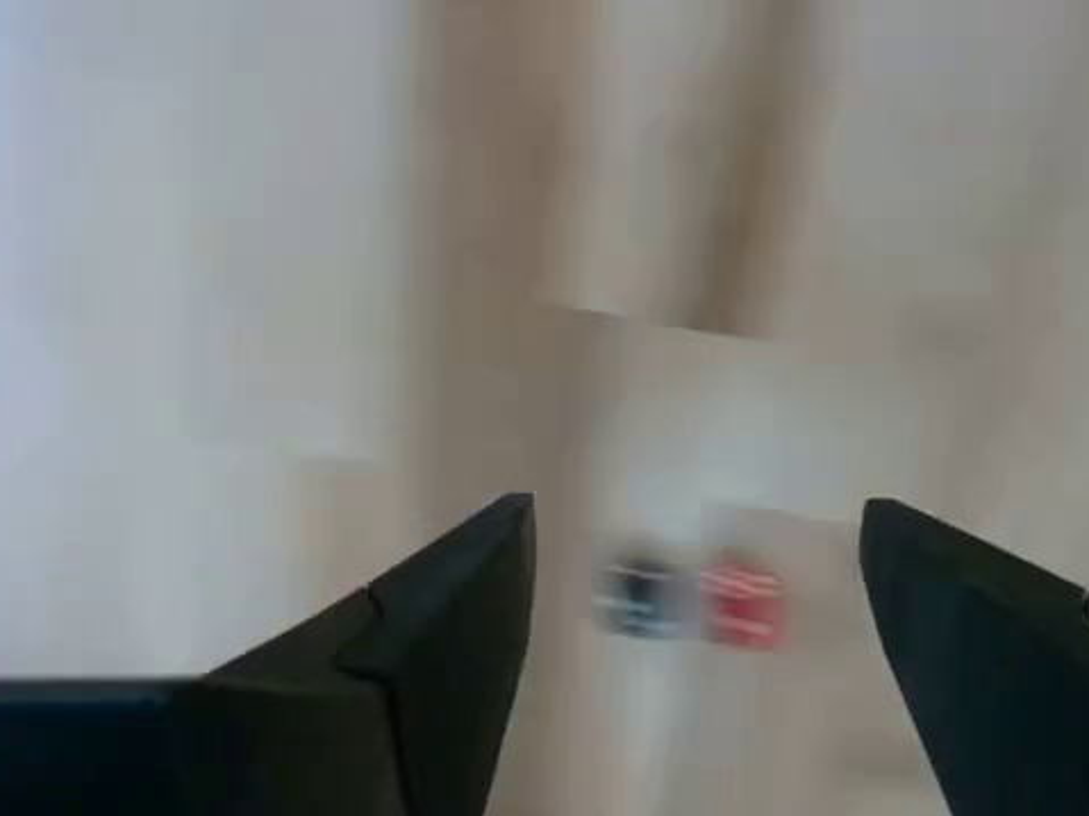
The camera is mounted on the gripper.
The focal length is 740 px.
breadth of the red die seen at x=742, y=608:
1.9 cm
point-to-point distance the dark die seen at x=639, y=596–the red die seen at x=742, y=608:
2.6 cm
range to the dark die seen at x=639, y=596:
18.6 cm
